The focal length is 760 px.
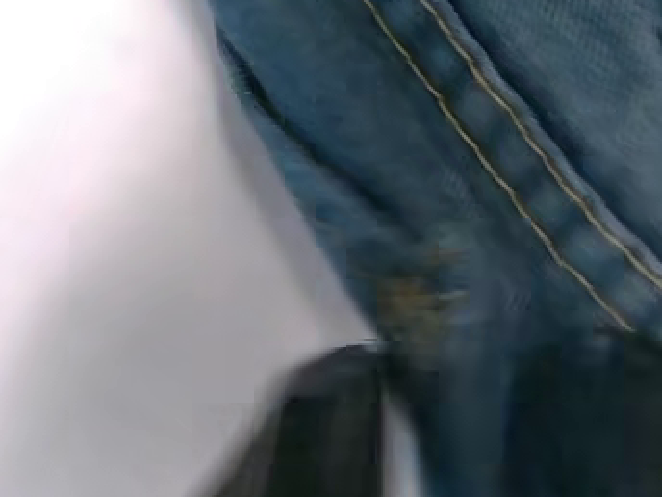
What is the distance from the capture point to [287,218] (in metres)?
0.10

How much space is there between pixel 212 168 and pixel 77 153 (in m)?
0.02

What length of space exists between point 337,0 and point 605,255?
0.154ft

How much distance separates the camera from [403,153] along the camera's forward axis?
0.10 meters

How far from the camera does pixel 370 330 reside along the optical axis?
3.92 inches

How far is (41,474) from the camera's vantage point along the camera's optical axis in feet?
0.32

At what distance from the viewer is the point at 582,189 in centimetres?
9.2

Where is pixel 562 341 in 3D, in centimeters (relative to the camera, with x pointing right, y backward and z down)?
(2.9, -9.1, 1.2)

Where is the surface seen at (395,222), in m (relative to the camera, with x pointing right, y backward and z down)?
(0.008, -0.095, -0.003)

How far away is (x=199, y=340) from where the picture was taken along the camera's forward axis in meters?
0.10

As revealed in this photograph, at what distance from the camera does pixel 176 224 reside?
0.337ft

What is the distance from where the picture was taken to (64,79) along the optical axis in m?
0.10

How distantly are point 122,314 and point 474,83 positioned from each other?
0.177 feet

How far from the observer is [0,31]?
10.4cm

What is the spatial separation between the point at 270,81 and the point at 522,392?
0.170 feet

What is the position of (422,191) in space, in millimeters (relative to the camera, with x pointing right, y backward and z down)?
(12, -95, -7)

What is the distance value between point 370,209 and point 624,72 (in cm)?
3.8

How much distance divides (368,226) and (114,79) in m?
0.04
